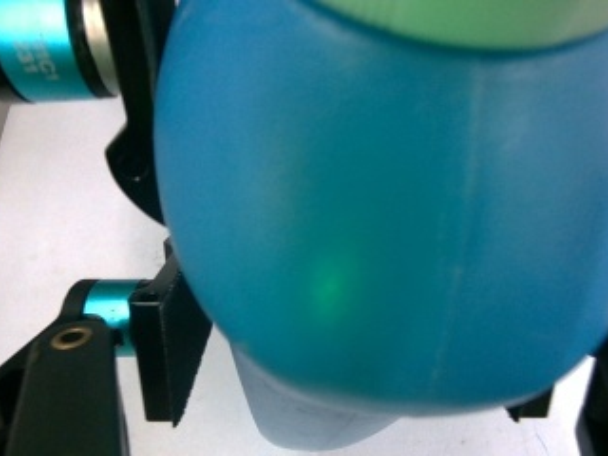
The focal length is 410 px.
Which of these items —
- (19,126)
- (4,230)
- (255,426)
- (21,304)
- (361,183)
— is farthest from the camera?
(19,126)

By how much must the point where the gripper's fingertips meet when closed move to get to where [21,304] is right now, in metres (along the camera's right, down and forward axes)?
(-0.164, 0.037, 0.113)

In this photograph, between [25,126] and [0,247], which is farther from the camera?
[25,126]

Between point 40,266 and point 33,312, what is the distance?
0.028 meters

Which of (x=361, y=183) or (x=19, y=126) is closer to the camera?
(x=361, y=183)

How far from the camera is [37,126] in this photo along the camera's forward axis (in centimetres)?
28.7

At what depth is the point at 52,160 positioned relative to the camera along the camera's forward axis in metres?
0.273

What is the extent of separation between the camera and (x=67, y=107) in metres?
0.296

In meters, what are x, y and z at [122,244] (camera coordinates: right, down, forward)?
(-0.110, 0.010, 0.246)

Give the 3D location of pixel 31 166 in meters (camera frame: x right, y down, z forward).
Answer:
(-0.185, -0.042, 0.271)

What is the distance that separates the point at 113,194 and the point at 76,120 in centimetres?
7.5

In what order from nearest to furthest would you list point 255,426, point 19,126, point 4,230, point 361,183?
point 361,183 → point 255,426 → point 4,230 → point 19,126

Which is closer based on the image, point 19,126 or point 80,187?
point 80,187

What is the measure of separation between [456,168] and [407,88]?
0.017m

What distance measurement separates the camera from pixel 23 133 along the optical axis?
28.4 centimetres

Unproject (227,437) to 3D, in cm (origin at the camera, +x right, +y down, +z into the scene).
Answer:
(-3.8, 10.2, 19.9)

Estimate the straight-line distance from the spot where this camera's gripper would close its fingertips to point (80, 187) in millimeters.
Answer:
216

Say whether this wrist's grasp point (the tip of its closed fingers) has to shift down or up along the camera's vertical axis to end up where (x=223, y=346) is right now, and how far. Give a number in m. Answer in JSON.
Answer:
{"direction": "down", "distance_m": 0.057}

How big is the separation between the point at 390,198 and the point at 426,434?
19.2 cm

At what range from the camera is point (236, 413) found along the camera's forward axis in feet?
0.671

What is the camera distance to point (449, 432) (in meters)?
0.205

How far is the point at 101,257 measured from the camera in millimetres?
241

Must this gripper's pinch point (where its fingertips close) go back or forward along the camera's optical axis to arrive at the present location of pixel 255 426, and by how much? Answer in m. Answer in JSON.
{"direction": "forward", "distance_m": 0.088}

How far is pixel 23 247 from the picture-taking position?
242 millimetres

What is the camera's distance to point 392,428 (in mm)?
205

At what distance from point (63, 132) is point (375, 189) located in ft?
0.992

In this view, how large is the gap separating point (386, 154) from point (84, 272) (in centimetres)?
23.5
